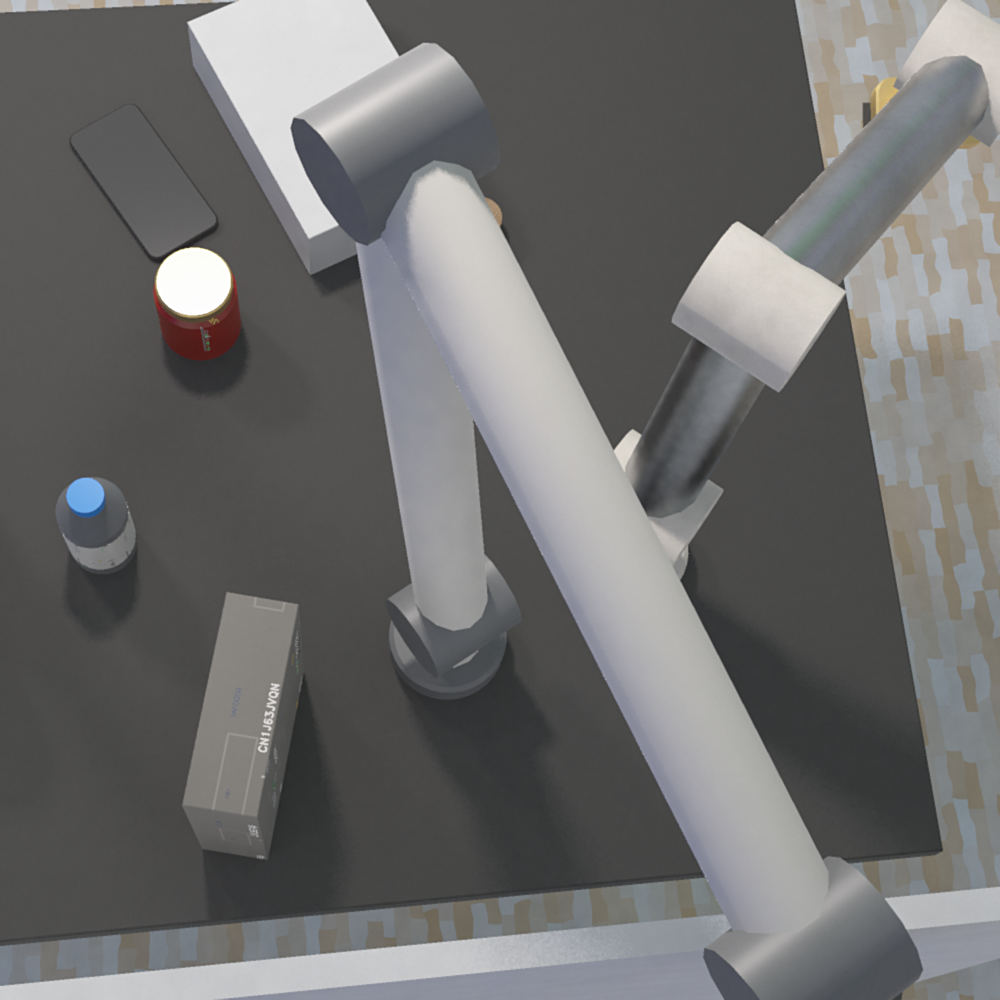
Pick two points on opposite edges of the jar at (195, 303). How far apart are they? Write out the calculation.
Physical span ~ 6.9 cm
Edges: (157, 309), (237, 298)
Span in the image = sqrt((237 - 157)**2 + (309 - 298)**2) = 81 px
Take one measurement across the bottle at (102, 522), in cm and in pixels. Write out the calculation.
Physical span ~ 5.6 cm
Edges: (65, 538), (128, 512)
Span in the image = sqrt((128 - 65)**2 + (538 - 512)**2) = 68 px
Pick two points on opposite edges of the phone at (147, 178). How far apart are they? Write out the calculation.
Physical span ~ 7.5 cm
Edges: (111, 204), (175, 159)
Span in the image = sqrt((175 - 111)**2 + (204 - 159)**2) = 78 px
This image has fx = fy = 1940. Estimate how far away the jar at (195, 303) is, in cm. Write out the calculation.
Distance from the camera = focal length * physical span / span in the image = 1940 * 6.9 / 81 = 165.3 cm
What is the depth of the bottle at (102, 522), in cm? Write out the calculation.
Distance from the camera = focal length * physical span / span in the image = 1940 * 5.6 / 68 = 159.8 cm
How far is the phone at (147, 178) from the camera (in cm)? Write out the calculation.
Distance from the camera = focal length * physical span / span in the image = 1940 * 7.5 / 78 = 186.5 cm
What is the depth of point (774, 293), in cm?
129.9
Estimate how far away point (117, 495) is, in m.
1.616
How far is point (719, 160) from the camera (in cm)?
187.0
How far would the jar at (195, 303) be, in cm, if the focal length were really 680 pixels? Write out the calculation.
Distance from the camera = focal length * physical span / span in the image = 680 * 6.9 / 81 = 57.9 cm
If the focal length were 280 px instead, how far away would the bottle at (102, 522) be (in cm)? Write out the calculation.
Distance from the camera = focal length * physical span / span in the image = 280 * 5.6 / 68 = 23.1 cm
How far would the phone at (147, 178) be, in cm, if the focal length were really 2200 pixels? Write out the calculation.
Distance from the camera = focal length * physical span / span in the image = 2200 * 7.5 / 78 = 211.5 cm
